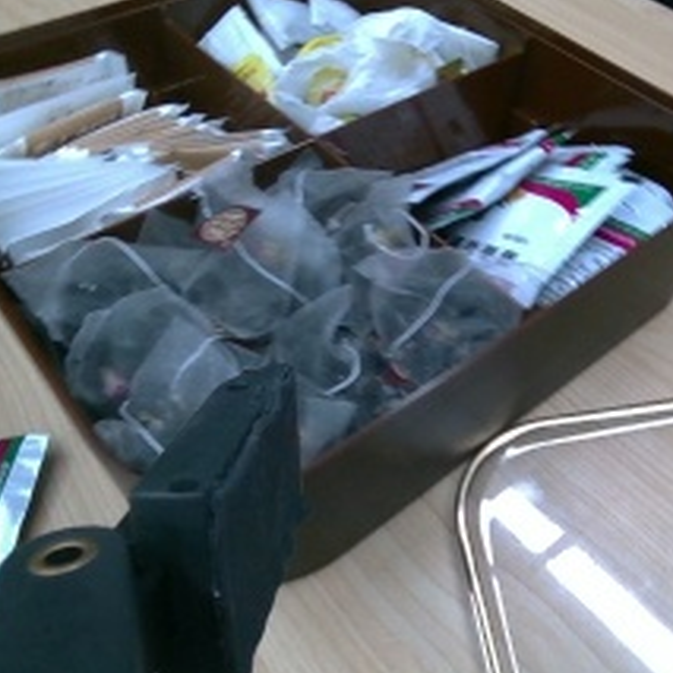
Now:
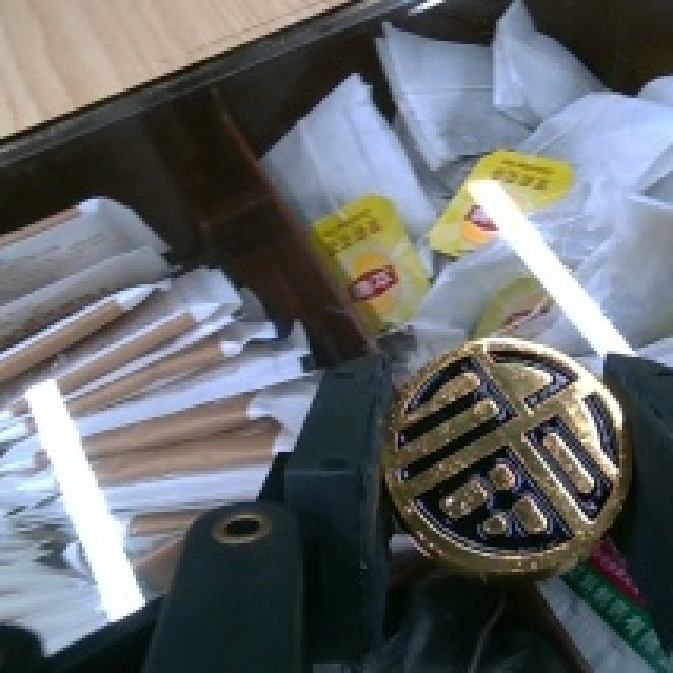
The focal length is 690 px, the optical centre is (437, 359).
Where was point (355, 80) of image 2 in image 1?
[237, 8]
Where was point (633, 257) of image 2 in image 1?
[380, 65]
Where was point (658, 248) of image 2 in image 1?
[392, 61]
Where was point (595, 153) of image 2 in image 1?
[361, 30]
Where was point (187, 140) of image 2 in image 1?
[148, 35]
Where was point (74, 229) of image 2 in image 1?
[94, 65]
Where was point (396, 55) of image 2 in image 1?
out of view
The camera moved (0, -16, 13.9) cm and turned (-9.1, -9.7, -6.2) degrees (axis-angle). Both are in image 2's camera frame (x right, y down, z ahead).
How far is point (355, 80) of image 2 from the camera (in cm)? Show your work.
Same point in image 1: (237, 8)
Lens distortion: small
With the camera's turn undone = (237, 8) rotated by (9.1, 9.7, 6.2) degrees = (392, -145)
Shift in y = -145 - 80 = -225 px
Pixels from centre = -145 - 359 = -504 px
Depth = (focal length * move down - pixels from centre * move ahead) / shift = (690 * (-16) - (-504) * 13.9) / (-225) = (-11040 - (-7005.6)) / (-225) = -4034.4 / (-225) = 17.9 cm
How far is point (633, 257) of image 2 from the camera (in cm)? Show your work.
Same point in image 1: (380, 65)
Lens distortion: small
With the camera's turn undone = (380, 65) rotated by (9.1, 9.7, 6.2) degrees = (539, -75)
Shift in y = -75 - 257 = -332 px
Pixels from centre = -75 - 359 = -434 px
Depth = (focal length * move down - pixels from centre * move ahead) / shift = (690 * (-16) - (-434) * 13.9) / (-332) = (-11040 - (-6032.6)) / (-332) = -5007.4 / (-332) = 15.1 cm
